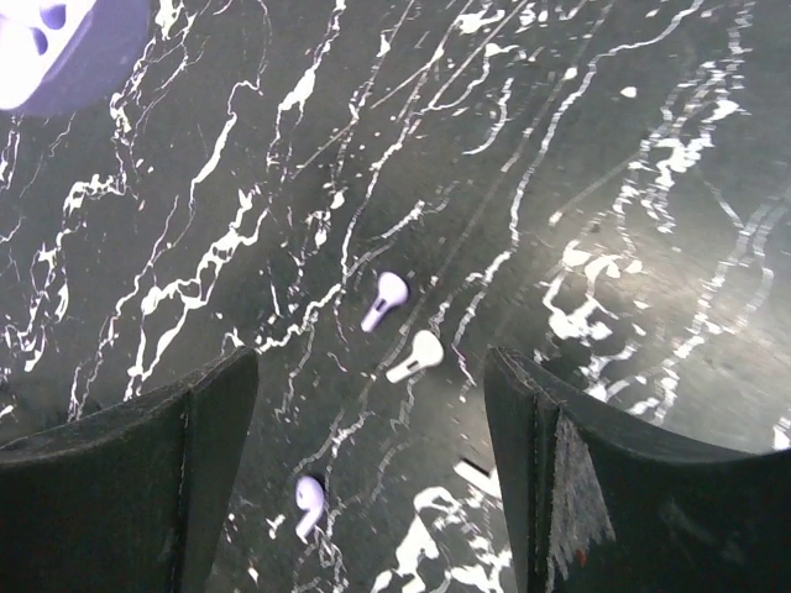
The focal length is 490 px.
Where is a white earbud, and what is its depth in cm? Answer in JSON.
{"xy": [427, 355], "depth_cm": 23.8}
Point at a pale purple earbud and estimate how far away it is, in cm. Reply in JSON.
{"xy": [309, 488], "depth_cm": 25.7}
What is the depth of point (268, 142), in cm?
27.9
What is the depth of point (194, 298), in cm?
29.8
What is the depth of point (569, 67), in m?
0.217
